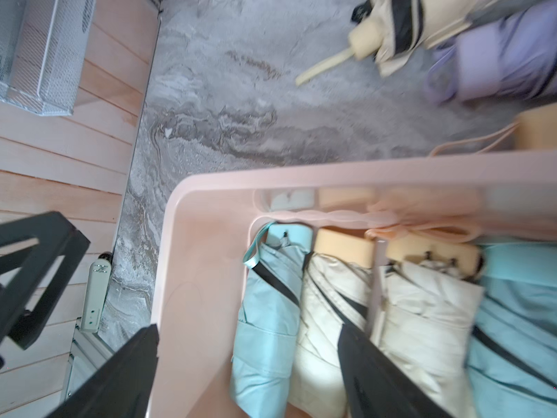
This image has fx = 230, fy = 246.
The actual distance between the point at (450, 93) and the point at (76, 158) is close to 0.591 meters.
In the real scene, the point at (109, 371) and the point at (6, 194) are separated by 0.501 meters, point to point.
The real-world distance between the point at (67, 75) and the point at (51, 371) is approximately 0.545 meters.
